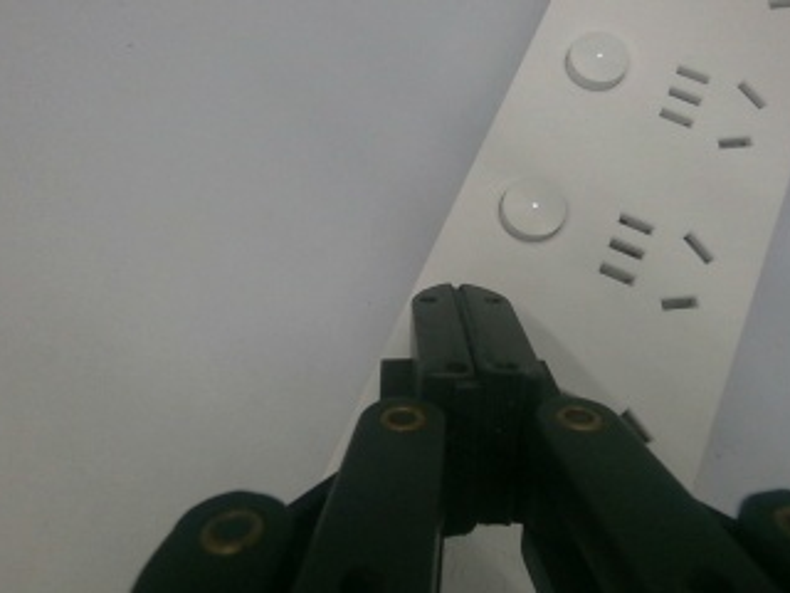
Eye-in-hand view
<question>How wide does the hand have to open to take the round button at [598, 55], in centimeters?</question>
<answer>1.4</answer>
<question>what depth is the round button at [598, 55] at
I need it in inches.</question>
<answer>5.0</answer>
